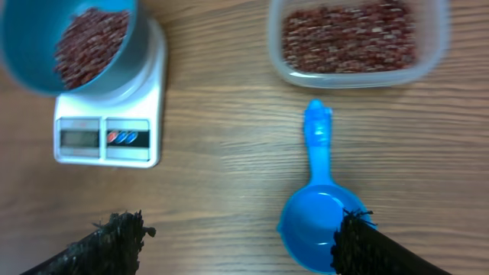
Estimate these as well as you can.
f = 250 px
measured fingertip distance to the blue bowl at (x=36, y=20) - 14.6 inches
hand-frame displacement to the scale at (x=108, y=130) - left: 7.1 inches, down: 2.3 inches, forward: 9.1 inches
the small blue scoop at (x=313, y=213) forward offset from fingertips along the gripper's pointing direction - 5.8 inches
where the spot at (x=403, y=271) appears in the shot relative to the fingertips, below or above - below
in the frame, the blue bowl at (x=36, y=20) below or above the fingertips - above
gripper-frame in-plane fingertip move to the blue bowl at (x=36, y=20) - left: 10.0 inches, up: 3.0 inches
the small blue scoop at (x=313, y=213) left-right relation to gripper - right
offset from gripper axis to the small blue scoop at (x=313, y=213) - right: 3.1 inches, down: 4.9 inches
